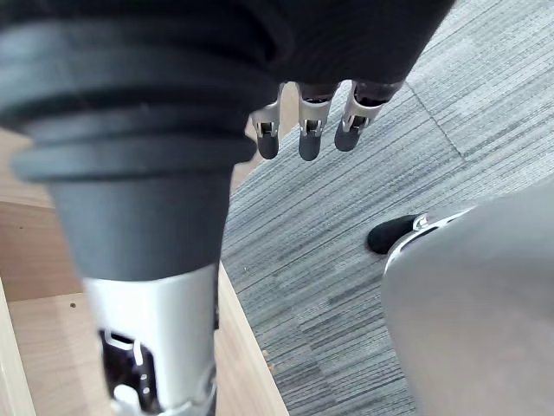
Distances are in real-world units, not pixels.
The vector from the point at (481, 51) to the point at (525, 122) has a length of 172 millimetres.
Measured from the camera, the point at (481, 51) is 522 millimetres away.
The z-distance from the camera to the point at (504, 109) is 498 millimetres.
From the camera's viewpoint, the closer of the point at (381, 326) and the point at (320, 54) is the point at (320, 54).
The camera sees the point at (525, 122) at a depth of 483 millimetres.
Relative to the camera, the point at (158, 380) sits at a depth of 57 millimetres.
